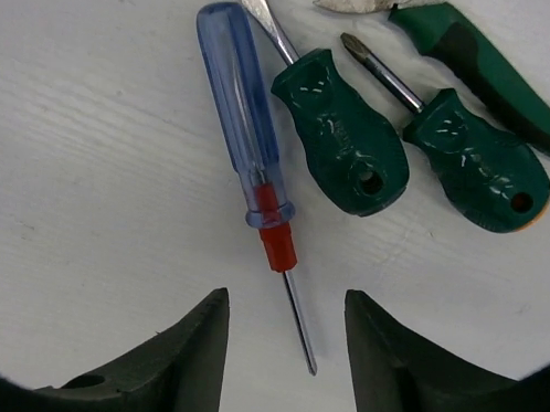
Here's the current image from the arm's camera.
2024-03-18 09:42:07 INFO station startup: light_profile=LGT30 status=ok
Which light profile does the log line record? LGT30
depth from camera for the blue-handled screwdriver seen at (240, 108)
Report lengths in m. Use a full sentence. The camera sees the blue-handled screwdriver seen at (240, 108) at a depth of 0.158 m.
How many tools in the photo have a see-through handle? Just one
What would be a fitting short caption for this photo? Hand tools on a pale surface
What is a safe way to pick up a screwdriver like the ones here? Grip it by the handle and keep the tip pointed away from people.
